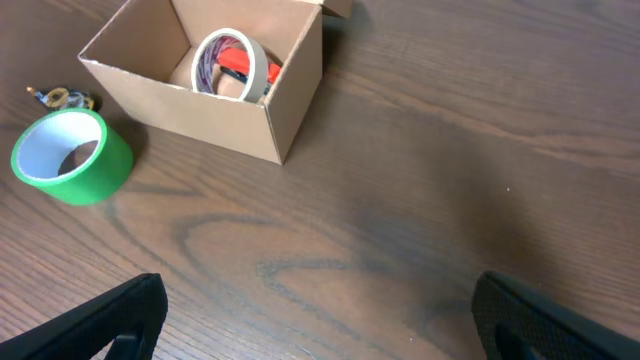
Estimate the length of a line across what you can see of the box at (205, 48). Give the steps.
Physical span ≈ 21.8 cm
Edge pixels: (109, 20), (318, 83)
Span in pixels = sqrt((318 - 109)^2 + (83 - 20)^2) = 218 px
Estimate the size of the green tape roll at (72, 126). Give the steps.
Physical span ≈ 9.0 cm
Edge pixels: (53, 196), (96, 113)
Span in pixels = sqrt((96 - 53)^2 + (196 - 113)^2) = 93 px
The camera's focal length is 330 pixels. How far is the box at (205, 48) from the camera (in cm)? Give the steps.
Distance from the camera = focal length * physical span / span in pixels = 330 * 21.8 / 218 = 33.0 cm
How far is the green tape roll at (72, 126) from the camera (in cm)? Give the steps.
Distance from the camera = focal length * physical span / span in pixels = 330 * 9.0 / 93 = 31.9 cm
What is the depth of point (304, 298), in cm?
28.9
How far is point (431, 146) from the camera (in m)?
0.355
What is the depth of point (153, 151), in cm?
36.3
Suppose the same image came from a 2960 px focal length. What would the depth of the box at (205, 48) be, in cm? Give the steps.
Distance from the camera = focal length * physical span / span in pixels = 2960 * 21.8 / 218 = 296.0 cm
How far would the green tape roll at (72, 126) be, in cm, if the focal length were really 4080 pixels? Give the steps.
Distance from the camera = focal length * physical span / span in pixels = 4080 * 9.0 / 93 = 394.8 cm
